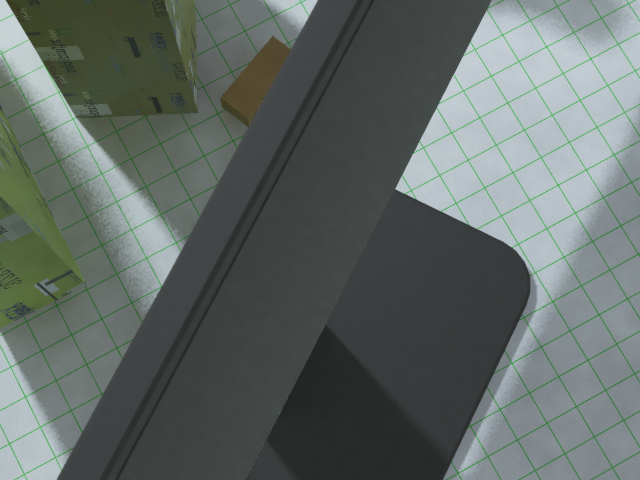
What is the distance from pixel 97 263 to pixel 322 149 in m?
0.418

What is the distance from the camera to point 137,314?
2.216 ft

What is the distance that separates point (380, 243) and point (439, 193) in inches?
1.80

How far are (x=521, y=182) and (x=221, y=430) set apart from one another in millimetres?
374

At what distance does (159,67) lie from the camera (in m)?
0.630

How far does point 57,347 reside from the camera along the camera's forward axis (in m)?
0.672

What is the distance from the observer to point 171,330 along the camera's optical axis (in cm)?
23.0

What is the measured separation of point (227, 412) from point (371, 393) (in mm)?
315

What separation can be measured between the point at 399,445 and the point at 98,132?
9.31 inches

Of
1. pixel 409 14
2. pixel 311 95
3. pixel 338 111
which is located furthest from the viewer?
pixel 409 14

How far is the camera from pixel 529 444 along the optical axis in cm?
65.9

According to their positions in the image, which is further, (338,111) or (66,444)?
(66,444)

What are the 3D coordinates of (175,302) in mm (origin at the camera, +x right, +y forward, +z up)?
(-26, 231, -11)

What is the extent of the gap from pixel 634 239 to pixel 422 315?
0.407 feet

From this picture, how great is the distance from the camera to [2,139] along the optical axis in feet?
2.023

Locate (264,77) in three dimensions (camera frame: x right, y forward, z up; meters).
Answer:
(-0.030, 0.688, 0.088)

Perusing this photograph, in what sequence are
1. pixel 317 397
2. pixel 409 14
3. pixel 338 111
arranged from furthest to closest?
pixel 317 397 → pixel 409 14 → pixel 338 111

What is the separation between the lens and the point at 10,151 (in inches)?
24.66

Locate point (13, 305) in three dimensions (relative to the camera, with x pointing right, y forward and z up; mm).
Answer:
(-156, 646, -33)

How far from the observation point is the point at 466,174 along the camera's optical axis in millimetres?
692

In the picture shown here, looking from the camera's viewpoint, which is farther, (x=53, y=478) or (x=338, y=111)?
(x=53, y=478)

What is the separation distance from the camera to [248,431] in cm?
43.2
